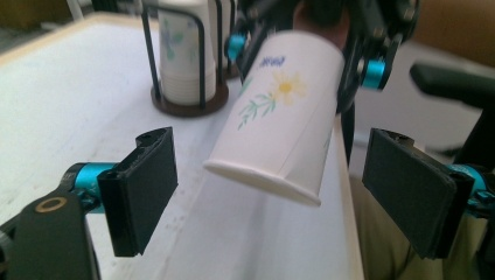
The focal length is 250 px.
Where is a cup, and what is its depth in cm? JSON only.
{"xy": [269, 153], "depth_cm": 10.6}
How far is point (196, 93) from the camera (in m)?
0.321
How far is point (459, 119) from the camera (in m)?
1.289
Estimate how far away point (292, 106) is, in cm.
11.7
